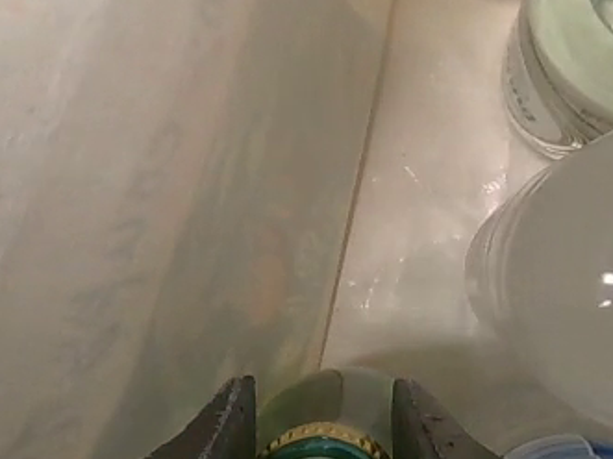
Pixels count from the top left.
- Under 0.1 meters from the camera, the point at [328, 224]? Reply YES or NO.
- NO
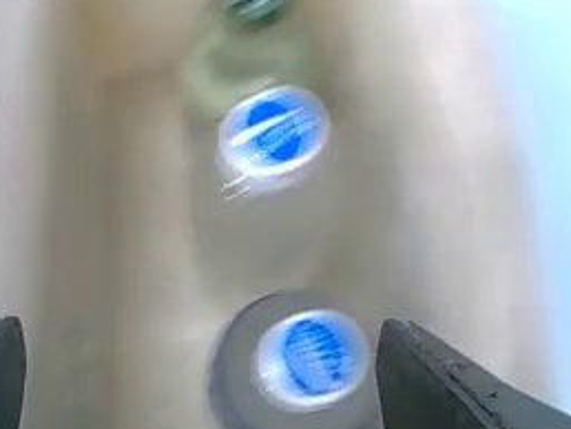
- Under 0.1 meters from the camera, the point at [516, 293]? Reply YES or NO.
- NO
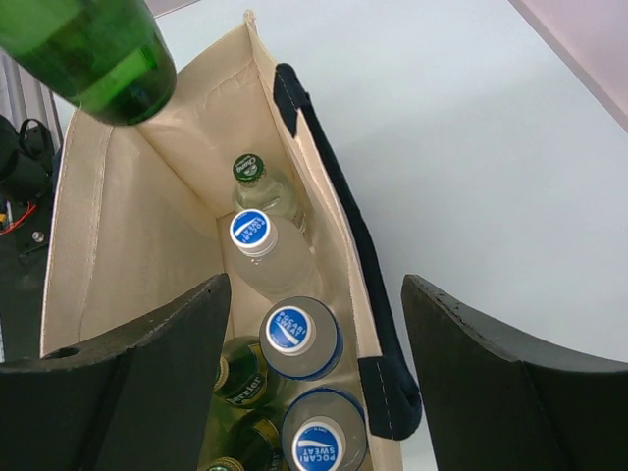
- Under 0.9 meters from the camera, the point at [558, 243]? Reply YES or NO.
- YES
